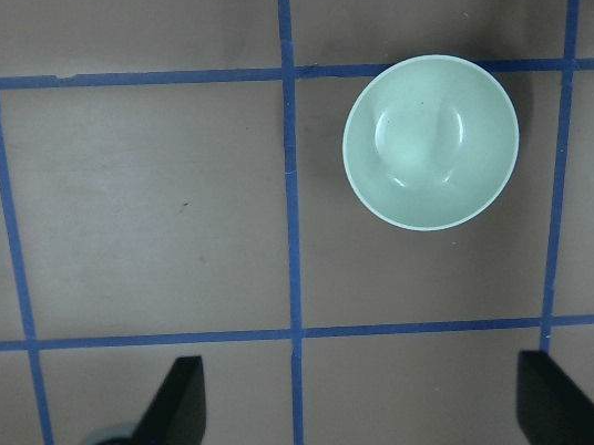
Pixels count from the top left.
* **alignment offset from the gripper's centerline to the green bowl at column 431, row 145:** Right: 8.1 centimetres, up: 5.9 centimetres
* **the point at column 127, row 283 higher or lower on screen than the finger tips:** Higher
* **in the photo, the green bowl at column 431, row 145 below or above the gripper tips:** Above
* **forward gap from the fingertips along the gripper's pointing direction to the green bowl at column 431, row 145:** 28.4 centimetres
